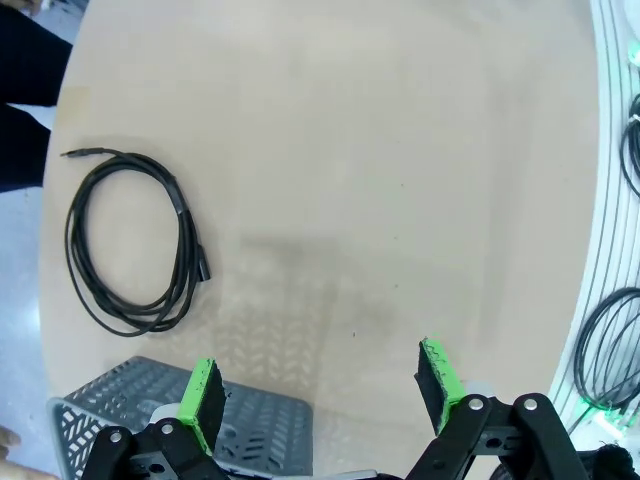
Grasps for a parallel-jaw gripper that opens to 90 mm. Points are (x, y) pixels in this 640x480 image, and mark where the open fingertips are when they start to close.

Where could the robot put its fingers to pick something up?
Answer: [[165, 234], [219, 231]]

